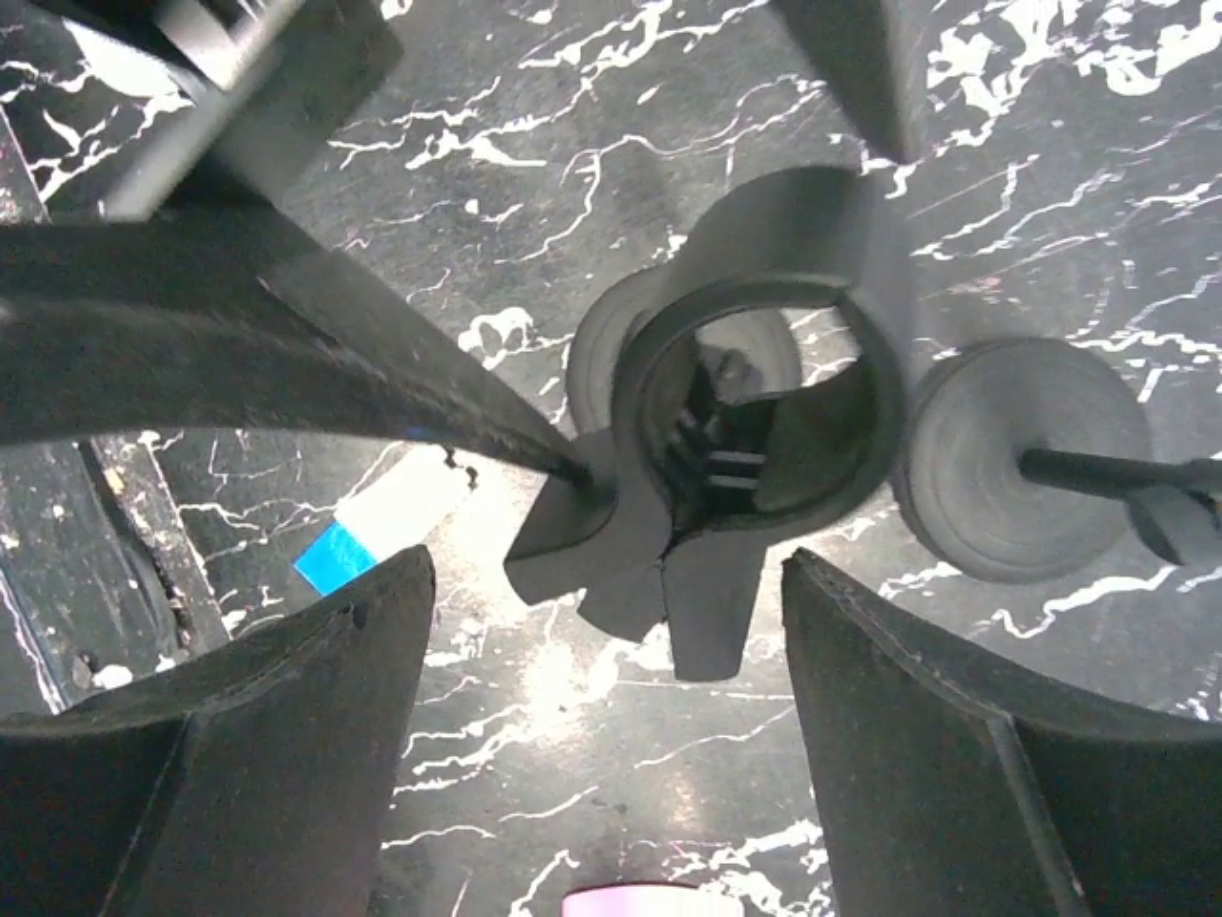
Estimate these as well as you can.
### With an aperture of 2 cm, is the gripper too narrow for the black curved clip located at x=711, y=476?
yes

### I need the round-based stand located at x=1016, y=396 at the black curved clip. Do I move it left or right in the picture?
left

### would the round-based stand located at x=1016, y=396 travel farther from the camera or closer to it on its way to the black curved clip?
closer

